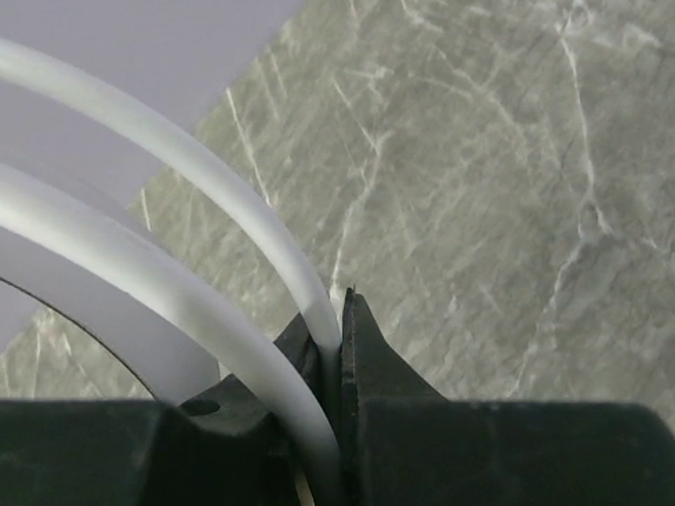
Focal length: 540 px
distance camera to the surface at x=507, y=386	38 centimetres.
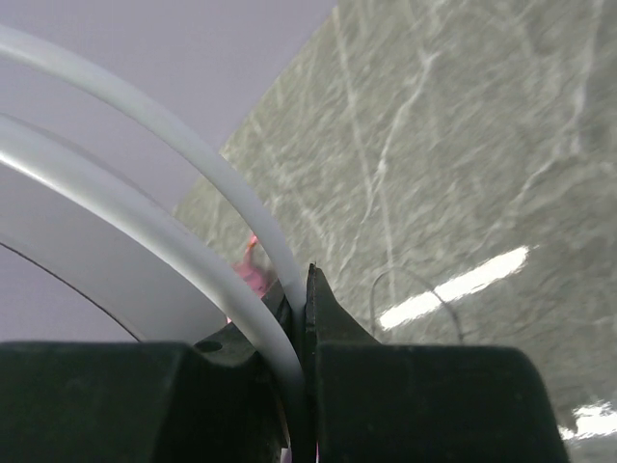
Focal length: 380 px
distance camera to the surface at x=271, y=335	8 centimetres.
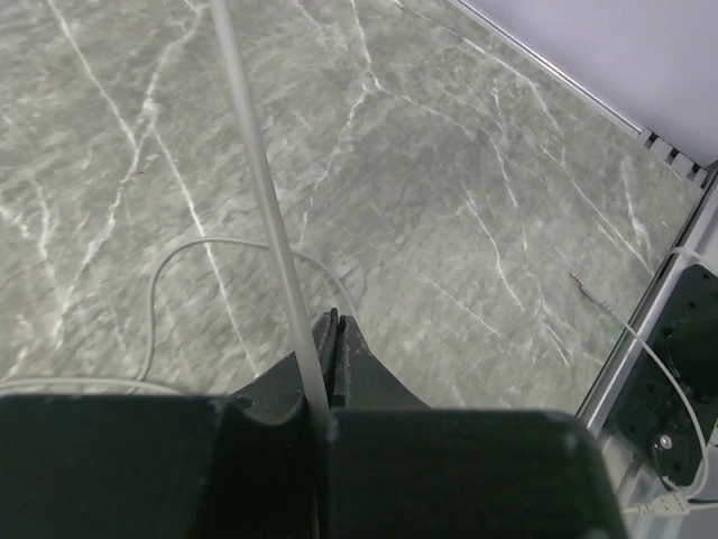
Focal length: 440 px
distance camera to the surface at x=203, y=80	40 centimetres.
